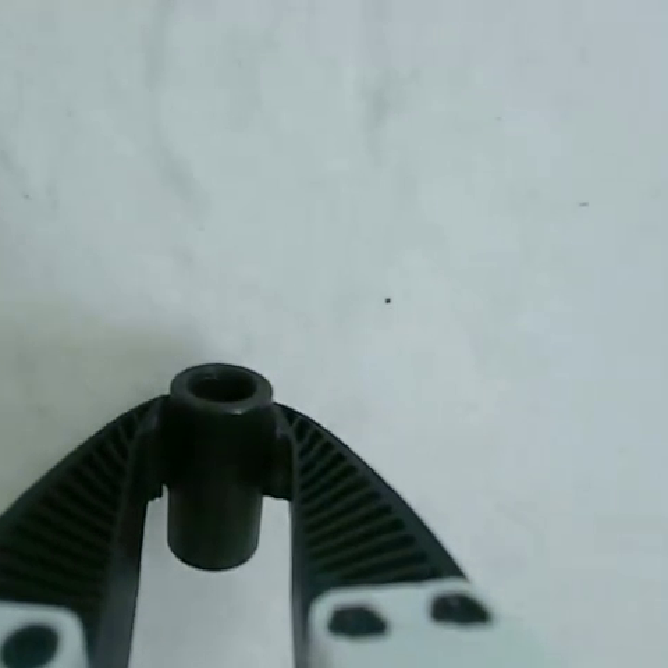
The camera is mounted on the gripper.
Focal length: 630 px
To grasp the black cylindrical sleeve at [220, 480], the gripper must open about 20 mm.
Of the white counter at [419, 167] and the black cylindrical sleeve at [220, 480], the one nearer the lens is the black cylindrical sleeve.
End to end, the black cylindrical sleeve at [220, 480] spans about 42 mm.
